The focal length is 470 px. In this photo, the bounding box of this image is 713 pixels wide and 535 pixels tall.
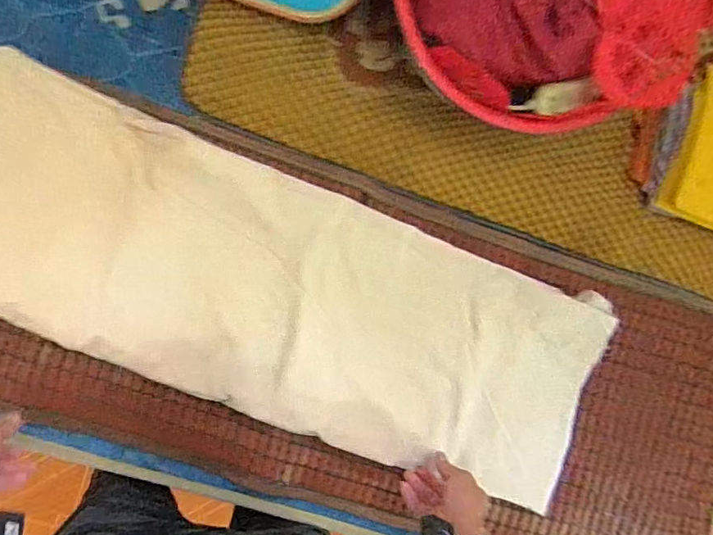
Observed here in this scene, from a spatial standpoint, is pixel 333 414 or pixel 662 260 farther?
pixel 662 260

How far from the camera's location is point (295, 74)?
0.680 m

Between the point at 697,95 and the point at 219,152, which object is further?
the point at 697,95

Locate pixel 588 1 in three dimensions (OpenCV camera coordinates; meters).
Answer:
(0.266, -0.312, 0.633)

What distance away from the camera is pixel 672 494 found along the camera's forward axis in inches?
32.27

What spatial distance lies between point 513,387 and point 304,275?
1.174 ft

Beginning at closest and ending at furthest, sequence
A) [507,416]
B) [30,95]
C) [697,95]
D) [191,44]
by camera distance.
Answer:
[30,95]
[191,44]
[507,416]
[697,95]

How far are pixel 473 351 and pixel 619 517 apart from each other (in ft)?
1.260

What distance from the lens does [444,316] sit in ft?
2.325

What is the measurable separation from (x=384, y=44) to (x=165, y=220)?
0.413 m

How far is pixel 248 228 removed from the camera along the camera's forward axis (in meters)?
0.643

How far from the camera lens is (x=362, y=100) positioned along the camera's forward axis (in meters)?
0.709

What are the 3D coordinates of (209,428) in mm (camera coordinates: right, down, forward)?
(-212, 232, 642)

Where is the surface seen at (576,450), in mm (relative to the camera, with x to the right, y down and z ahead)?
(339, 291, 790)

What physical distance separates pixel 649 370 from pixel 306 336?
0.564 m

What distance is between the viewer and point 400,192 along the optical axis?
739 mm

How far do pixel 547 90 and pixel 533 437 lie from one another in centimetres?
48.8

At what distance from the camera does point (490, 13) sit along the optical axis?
0.631 m

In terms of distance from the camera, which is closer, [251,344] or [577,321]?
[251,344]

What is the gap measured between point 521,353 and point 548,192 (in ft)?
0.824

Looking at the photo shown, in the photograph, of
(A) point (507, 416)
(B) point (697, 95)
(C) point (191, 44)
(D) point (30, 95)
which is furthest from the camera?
(B) point (697, 95)

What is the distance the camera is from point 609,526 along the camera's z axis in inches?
31.63

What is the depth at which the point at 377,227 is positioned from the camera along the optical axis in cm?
68.1
